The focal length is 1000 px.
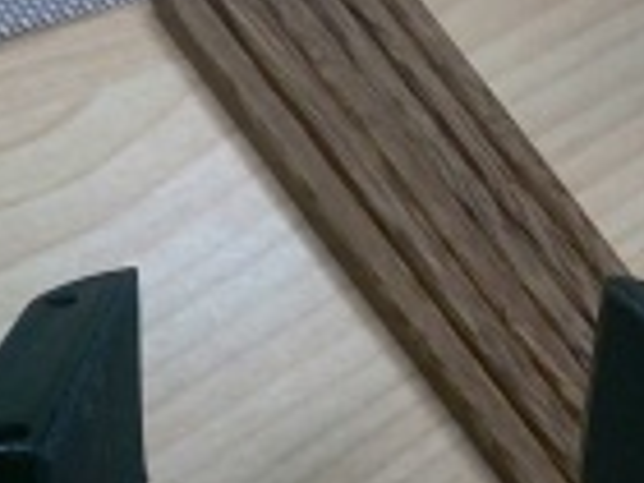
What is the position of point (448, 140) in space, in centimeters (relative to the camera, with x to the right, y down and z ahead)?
(2.1, -1.7, 17.3)

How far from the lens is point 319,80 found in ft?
0.561

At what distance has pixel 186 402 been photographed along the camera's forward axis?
0.138 meters

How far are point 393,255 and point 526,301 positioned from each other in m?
0.022

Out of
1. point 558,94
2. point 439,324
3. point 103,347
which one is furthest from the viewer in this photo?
point 558,94

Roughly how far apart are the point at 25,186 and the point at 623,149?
106 mm

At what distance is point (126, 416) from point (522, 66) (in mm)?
122

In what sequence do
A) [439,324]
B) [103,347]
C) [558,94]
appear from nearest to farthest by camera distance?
1. [103,347]
2. [439,324]
3. [558,94]

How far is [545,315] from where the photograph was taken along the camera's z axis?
15.7cm

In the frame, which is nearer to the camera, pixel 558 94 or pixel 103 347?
pixel 103 347

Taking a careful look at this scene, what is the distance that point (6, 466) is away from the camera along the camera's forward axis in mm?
70

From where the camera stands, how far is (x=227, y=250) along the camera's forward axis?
0.154 metres

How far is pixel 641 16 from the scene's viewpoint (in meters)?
0.209

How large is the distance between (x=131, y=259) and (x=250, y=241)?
0.062 feet

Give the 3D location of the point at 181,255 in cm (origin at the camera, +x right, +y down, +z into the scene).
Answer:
(-2.1, 0.2, 15.1)

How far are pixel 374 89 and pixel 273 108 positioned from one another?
0.020 metres

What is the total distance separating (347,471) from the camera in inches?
5.47

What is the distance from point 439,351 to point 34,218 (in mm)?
64

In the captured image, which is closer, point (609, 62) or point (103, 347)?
point (103, 347)

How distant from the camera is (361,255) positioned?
155 mm

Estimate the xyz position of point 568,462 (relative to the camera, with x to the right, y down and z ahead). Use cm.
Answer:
(3.5, 3.2, 14.4)

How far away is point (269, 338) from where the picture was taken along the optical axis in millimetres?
147
